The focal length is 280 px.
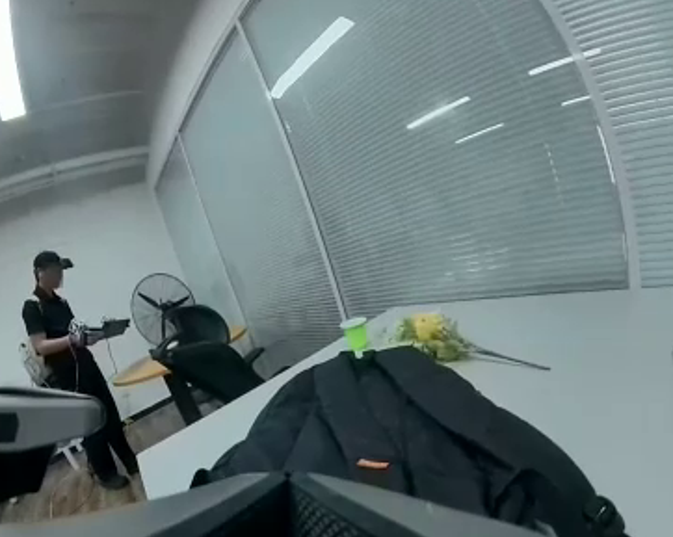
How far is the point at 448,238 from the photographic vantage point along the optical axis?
0.940 metres

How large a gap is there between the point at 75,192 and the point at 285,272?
2857mm

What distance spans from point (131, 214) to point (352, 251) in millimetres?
2808

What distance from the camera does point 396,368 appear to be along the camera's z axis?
42.3 cm

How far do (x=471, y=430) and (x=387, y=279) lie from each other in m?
0.906

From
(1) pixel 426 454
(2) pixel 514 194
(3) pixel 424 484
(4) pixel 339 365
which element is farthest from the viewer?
(2) pixel 514 194

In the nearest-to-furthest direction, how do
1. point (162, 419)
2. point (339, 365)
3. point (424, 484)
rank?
point (424, 484) → point (339, 365) → point (162, 419)

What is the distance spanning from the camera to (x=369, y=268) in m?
1.192

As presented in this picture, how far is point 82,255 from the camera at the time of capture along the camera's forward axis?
7.607ft

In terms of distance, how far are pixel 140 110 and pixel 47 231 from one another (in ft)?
5.323

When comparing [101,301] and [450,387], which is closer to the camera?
[450,387]

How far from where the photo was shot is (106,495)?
1076 millimetres

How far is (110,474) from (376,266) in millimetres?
2124

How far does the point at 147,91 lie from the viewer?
224.4cm

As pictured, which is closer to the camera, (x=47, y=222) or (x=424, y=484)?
(x=424, y=484)

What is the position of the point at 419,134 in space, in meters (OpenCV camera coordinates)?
(0.272, -0.440, 0.921)

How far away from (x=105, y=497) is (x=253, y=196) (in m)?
2.219

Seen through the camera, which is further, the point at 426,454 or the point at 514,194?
the point at 514,194

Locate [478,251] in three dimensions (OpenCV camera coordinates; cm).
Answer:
(44.8, -6.5, 88.1)

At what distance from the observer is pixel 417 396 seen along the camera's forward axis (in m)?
0.337

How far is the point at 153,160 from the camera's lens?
253.6 centimetres

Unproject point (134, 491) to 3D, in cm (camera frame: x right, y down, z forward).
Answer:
(-126.7, 137.0, 111.9)

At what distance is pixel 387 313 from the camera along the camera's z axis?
1.050 meters
